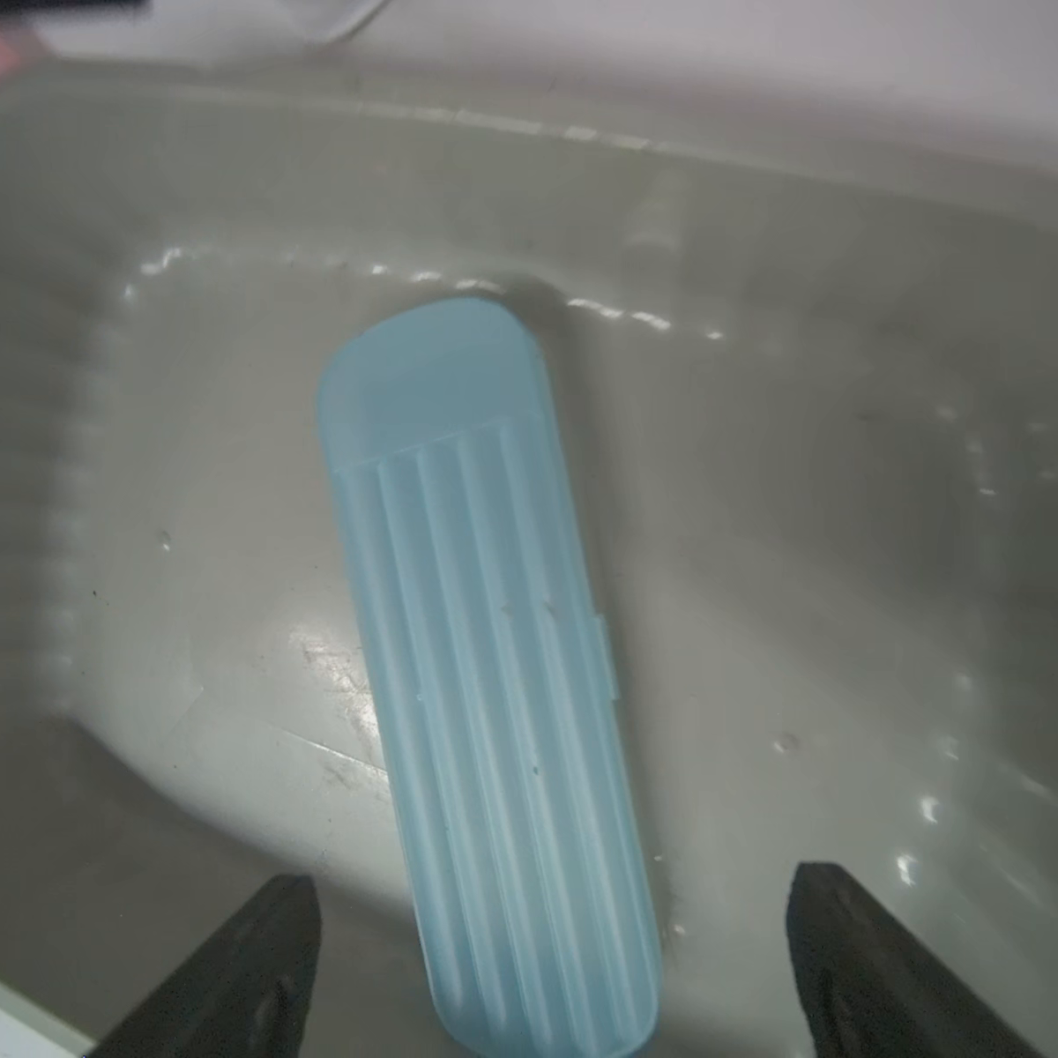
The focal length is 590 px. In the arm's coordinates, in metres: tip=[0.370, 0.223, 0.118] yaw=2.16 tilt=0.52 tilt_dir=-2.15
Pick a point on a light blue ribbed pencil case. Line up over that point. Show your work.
Light blue ribbed pencil case: at (487, 659)
Spot straight below the gripper: (575, 750)
Offset right in the picture ≈ -0.024 m
Offset up in the picture ≈ 0.022 m
Picture right, in the arm's axes = (cos(yaw), sin(yaw)) = (cos(2.16), sin(2.16)) = (-0.556, 0.831)
Picture up, in the arm's axes = (-sin(yaw), cos(yaw)) = (-0.831, -0.556)
Move = offset right × picture right + offset up × picture up = -0.024 × (-0.556, 0.831) + 0.022 × (-0.831, -0.556) = (-0.005, -0.032) m
Goal = tip + move = (0.370, 0.223) + (-0.005, -0.032) = (0.365, 0.191) m
Distance to move = √((-0.005)² + (-0.032)²) = 0.032 m
Already lined up (within 0.02 m)? 0.032 ≥ 0.02, so no
